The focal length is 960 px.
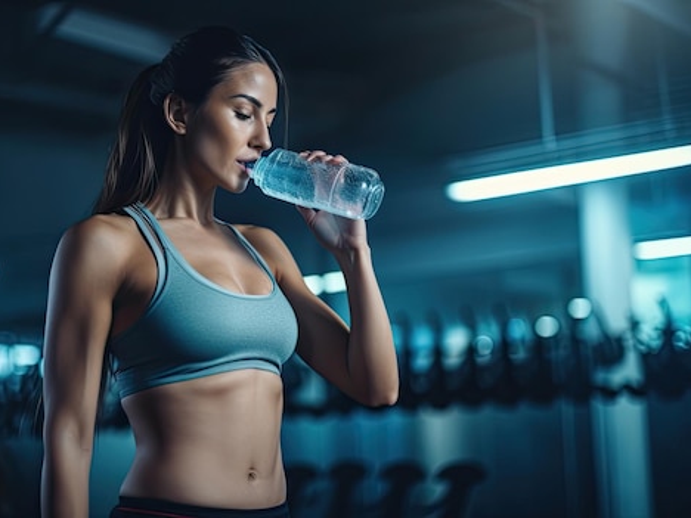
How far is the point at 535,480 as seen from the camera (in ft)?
6.84

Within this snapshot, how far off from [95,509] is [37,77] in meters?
1.20

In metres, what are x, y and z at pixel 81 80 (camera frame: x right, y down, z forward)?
(-0.73, -0.50, 2.65)

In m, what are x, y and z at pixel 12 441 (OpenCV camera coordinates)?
(-0.87, 0.48, 2.50)

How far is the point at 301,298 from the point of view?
114 cm

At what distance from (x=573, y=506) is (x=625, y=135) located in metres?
0.80

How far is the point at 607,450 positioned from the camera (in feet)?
6.69

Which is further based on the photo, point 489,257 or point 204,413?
point 489,257

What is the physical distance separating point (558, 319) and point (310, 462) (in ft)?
2.22

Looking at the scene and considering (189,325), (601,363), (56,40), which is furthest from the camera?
(56,40)

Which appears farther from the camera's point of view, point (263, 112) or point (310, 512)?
point (310, 512)

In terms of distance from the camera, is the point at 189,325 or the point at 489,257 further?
the point at 489,257

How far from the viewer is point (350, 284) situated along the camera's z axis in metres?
1.08

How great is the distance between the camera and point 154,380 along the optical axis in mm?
954

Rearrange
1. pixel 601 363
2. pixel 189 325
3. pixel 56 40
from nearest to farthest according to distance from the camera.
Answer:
pixel 189 325 < pixel 601 363 < pixel 56 40

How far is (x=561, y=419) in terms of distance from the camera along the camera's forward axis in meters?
2.08

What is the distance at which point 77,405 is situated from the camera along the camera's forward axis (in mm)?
915

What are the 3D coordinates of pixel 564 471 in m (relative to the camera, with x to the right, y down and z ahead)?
(0.47, 0.45, 2.07)

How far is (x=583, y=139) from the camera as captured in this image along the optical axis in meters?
2.16

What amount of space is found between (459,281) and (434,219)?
163mm

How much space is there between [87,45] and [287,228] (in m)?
0.79

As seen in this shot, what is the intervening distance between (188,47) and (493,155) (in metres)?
1.26

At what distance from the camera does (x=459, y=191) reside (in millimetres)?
2269
